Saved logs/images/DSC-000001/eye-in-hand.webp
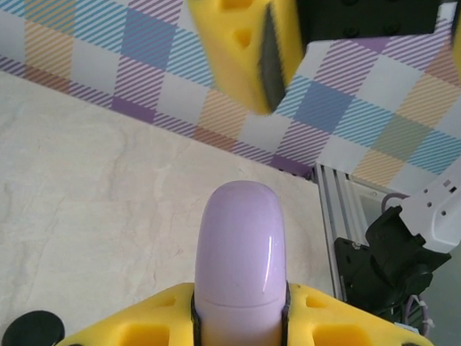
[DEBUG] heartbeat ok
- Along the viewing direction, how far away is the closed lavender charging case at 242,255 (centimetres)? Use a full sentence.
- The z-distance from the camera to the closed lavender charging case at 242,255 is 6.9 centimetres.
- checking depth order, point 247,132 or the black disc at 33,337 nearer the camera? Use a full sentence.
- Of point 247,132 and the black disc at 33,337, the lower depth value goes to the black disc at 33,337.
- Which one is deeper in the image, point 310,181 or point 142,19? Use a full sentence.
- Out of point 142,19 and point 310,181, the one further from the camera is point 310,181.
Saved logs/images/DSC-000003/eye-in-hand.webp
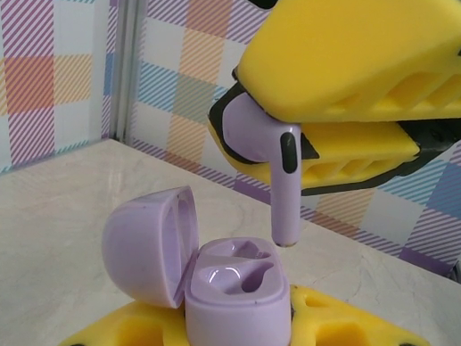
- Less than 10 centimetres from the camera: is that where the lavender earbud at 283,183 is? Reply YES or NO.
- YES
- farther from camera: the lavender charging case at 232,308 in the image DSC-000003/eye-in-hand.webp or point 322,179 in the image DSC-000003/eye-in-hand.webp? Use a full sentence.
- Looking at the lavender charging case at 232,308 in the image DSC-000003/eye-in-hand.webp and point 322,179 in the image DSC-000003/eye-in-hand.webp, the one further back is point 322,179 in the image DSC-000003/eye-in-hand.webp.
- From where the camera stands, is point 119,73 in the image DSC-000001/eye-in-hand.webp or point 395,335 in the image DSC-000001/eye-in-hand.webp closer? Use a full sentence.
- Of point 119,73 in the image DSC-000001/eye-in-hand.webp and point 395,335 in the image DSC-000001/eye-in-hand.webp, the one in front from the camera's view is point 395,335 in the image DSC-000001/eye-in-hand.webp.
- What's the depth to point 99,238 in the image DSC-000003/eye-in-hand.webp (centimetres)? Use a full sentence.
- The depth of point 99,238 in the image DSC-000003/eye-in-hand.webp is 46.4 centimetres.
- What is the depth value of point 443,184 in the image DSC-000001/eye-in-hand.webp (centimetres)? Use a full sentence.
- The estimated depth of point 443,184 in the image DSC-000001/eye-in-hand.webp from the camera is 37.7 centimetres.
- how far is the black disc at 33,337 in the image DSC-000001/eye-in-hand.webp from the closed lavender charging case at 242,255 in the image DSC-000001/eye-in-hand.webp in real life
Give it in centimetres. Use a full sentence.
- The segment joining the closed lavender charging case at 242,255 in the image DSC-000001/eye-in-hand.webp and the black disc at 33,337 in the image DSC-000001/eye-in-hand.webp has a length of 32.6 centimetres.
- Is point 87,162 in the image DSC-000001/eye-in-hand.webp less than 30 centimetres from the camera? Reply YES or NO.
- NO
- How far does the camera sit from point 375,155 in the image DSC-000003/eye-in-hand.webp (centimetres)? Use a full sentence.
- The z-distance from the camera to point 375,155 in the image DSC-000003/eye-in-hand.webp is 9.6 centimetres.
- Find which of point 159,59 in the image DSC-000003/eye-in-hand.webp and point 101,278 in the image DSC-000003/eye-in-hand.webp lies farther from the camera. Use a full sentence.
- From the camera's viewpoint, the farther of point 159,59 in the image DSC-000003/eye-in-hand.webp and point 101,278 in the image DSC-000003/eye-in-hand.webp is point 159,59 in the image DSC-000003/eye-in-hand.webp.
